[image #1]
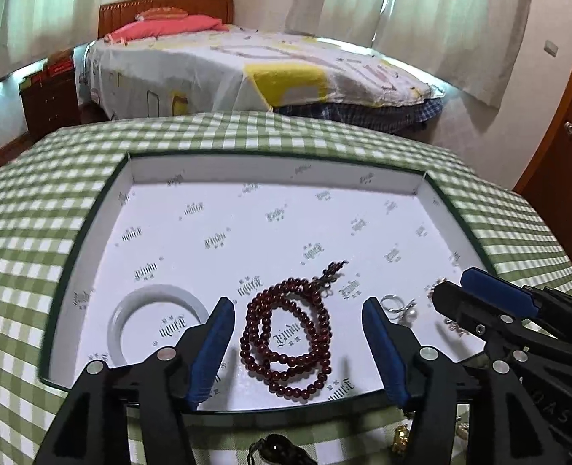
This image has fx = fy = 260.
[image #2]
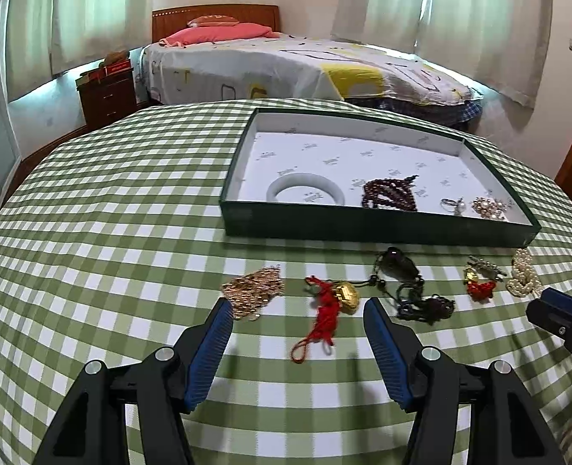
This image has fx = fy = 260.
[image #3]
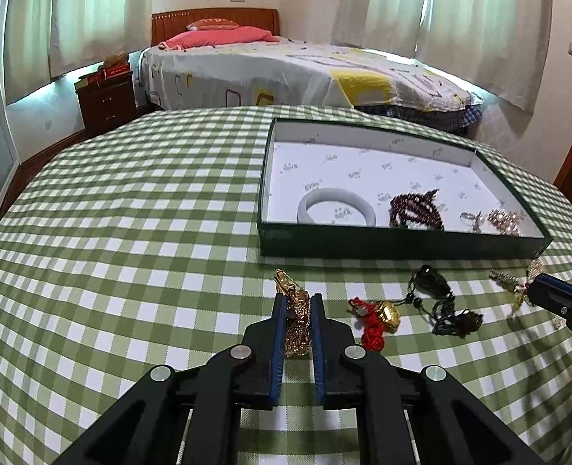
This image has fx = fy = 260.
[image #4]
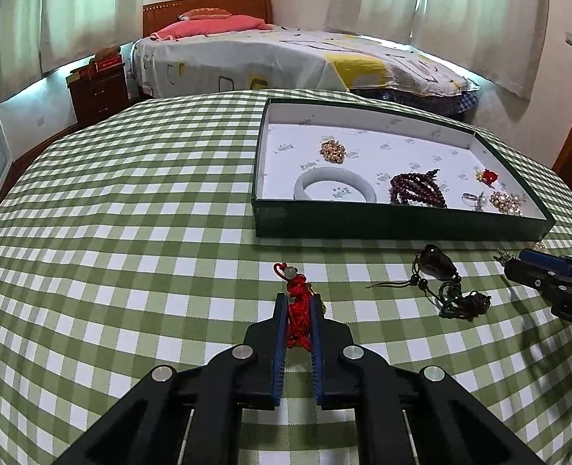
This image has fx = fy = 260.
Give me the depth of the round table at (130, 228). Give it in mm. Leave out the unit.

185

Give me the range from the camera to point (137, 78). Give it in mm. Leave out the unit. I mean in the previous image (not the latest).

1665

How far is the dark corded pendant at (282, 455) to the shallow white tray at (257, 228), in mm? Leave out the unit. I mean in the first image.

167

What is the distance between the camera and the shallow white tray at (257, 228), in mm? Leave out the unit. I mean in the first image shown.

214

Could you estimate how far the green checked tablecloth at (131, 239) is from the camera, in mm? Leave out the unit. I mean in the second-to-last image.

200

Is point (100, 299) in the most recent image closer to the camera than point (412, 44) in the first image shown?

Yes

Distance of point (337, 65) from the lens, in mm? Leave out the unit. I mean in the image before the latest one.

606

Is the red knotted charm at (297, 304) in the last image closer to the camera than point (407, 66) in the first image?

Yes

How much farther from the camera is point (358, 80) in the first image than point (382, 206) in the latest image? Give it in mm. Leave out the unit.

479

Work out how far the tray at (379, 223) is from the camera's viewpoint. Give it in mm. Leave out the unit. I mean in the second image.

186

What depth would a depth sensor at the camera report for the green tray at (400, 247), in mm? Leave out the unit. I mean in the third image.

185

